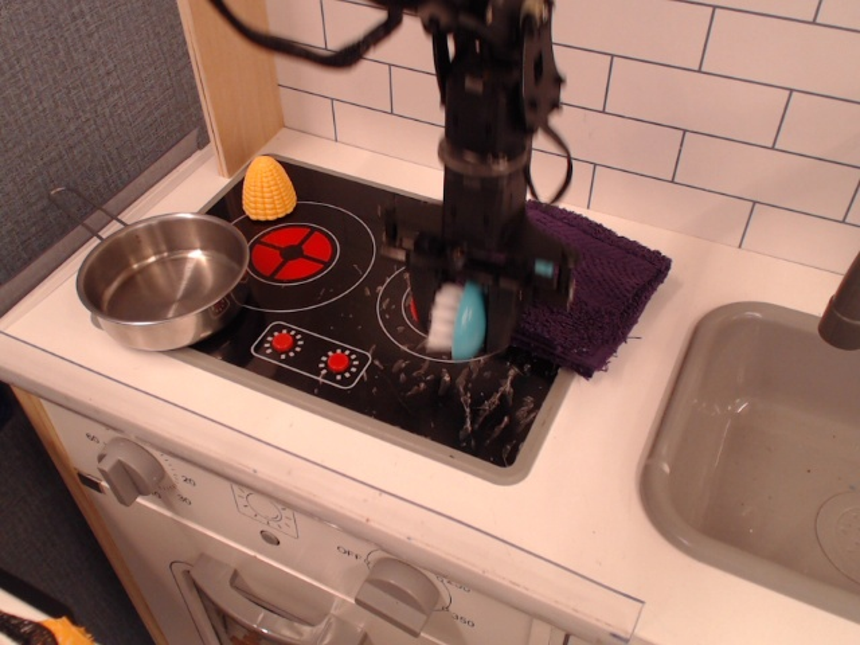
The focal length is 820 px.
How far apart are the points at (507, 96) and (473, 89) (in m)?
0.015
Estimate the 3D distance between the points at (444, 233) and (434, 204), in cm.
2.6
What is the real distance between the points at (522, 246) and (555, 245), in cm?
1.6
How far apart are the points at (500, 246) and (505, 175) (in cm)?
4.1
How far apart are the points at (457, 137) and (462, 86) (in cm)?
2.4
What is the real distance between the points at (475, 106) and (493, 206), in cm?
4.8
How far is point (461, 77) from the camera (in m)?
0.341
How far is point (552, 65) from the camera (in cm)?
34.3
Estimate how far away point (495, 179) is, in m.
0.354
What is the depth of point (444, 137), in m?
0.370
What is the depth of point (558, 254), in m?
0.382
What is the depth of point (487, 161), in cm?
35.5
